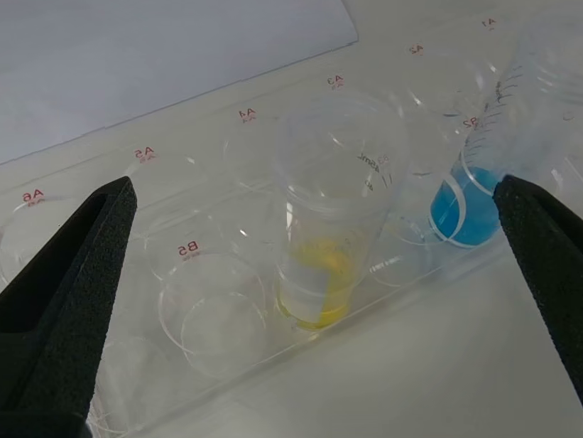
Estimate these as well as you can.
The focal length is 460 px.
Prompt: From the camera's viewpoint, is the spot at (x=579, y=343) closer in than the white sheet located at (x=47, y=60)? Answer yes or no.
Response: Yes

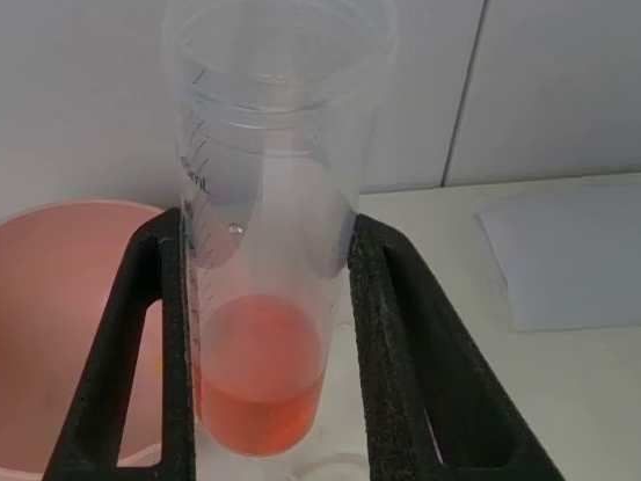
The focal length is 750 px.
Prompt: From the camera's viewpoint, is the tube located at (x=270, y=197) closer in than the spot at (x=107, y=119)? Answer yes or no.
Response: Yes

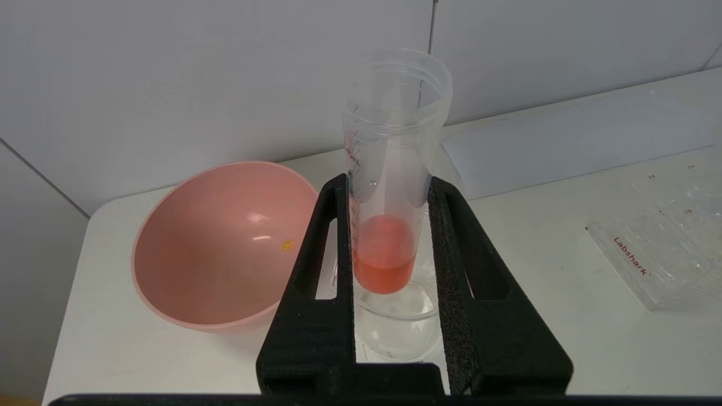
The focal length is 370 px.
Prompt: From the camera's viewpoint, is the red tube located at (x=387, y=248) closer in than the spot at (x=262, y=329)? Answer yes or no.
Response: Yes

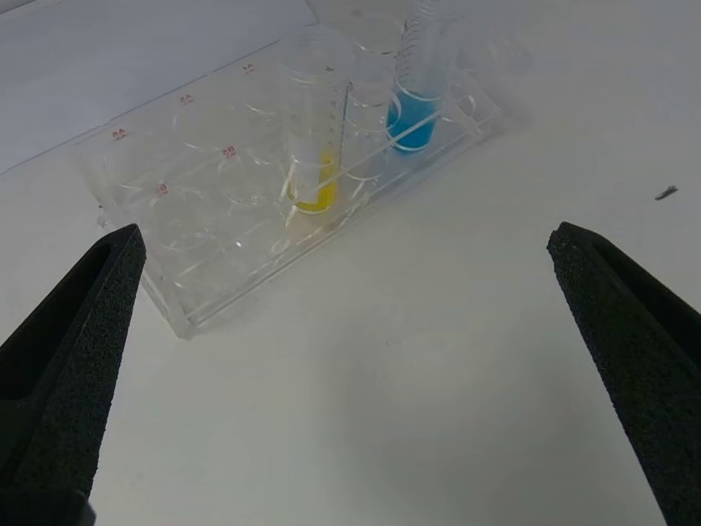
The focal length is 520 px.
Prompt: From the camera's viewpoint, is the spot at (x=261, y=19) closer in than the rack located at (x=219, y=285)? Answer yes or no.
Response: No

